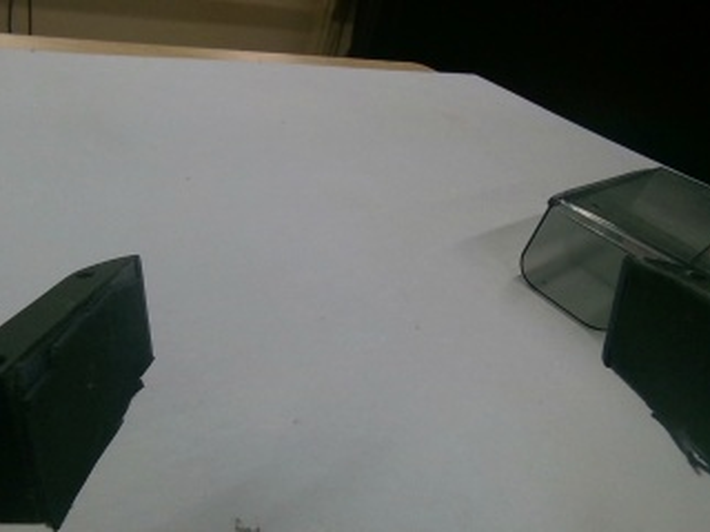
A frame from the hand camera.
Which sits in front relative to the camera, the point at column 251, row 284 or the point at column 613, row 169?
the point at column 251, row 284
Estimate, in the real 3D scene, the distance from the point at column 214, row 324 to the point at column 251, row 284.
about 1.2 inches
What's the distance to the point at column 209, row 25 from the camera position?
about 63.7 inches
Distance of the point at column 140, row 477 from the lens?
about 4.9 inches
